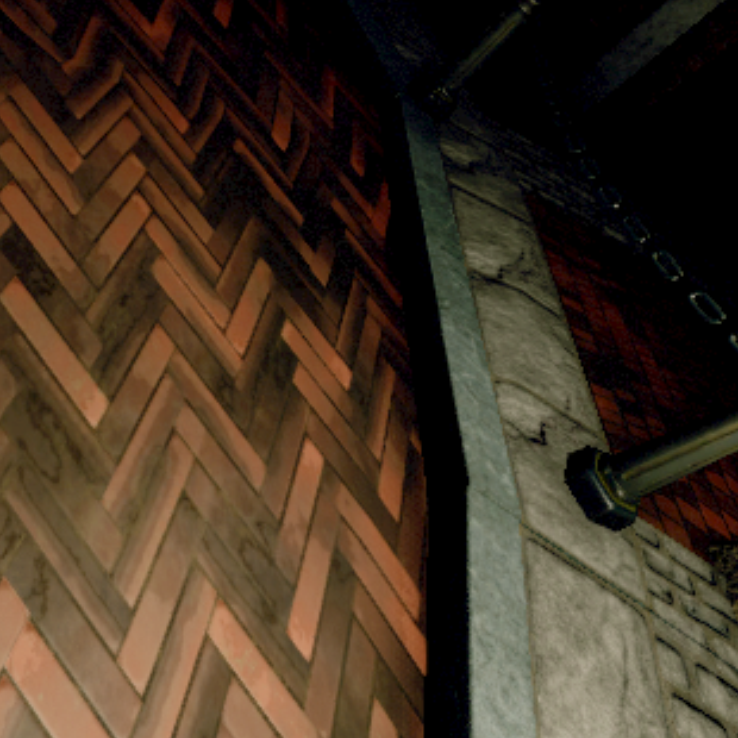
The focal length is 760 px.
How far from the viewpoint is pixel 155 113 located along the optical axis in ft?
9.08

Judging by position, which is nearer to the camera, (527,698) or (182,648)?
(182,648)

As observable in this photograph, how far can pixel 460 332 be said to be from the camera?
309 centimetres

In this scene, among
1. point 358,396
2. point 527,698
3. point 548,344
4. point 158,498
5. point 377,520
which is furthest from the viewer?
point 548,344

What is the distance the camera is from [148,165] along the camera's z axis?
258 cm

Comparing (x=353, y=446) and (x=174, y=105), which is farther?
(x=174, y=105)

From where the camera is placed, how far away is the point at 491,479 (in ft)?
8.81

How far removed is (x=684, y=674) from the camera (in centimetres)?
293

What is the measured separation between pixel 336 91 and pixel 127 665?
3171 mm

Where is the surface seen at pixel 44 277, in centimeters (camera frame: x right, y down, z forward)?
(-91, -26, 200)

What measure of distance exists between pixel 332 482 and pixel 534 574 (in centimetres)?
72

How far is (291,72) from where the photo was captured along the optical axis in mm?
3738

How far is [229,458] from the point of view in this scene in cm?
216

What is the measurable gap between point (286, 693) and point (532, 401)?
5.51ft

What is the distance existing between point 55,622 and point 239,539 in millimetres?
574

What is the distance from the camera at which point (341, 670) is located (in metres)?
2.08

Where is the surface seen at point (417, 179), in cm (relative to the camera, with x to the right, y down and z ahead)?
(20, -89, 361)

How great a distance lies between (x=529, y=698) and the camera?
89.4 inches

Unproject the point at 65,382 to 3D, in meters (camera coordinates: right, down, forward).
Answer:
(-0.79, 0.03, 1.88)

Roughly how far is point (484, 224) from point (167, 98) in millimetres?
1708

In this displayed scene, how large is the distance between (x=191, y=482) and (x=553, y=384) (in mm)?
1880

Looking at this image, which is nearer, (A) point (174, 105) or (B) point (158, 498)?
(B) point (158, 498)

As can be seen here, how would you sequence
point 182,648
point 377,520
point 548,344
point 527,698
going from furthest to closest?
point 548,344, point 377,520, point 527,698, point 182,648
